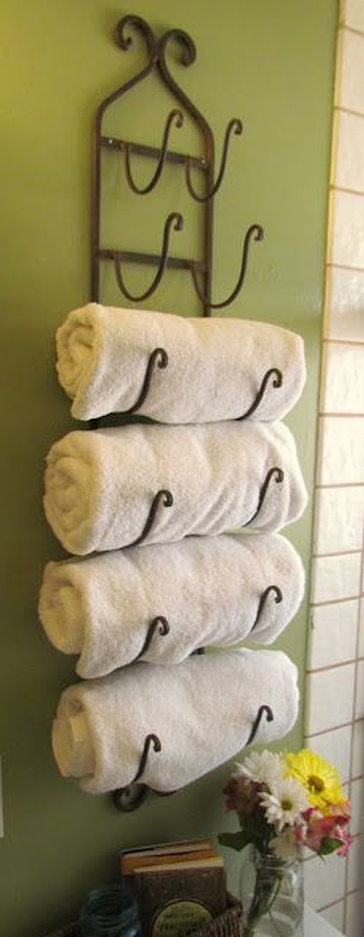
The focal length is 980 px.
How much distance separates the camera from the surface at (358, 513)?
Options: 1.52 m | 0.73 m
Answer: 1.52 m
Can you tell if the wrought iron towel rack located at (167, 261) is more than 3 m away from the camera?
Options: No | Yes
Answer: No
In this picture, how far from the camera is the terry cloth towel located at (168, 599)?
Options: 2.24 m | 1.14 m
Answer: 1.14 m
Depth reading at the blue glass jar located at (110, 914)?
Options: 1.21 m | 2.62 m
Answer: 1.21 m
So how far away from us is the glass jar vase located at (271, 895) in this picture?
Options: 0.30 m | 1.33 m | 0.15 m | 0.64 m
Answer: 1.33 m
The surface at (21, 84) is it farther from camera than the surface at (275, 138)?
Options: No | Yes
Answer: No
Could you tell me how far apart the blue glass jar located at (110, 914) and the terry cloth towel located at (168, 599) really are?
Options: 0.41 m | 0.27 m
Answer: 0.41 m
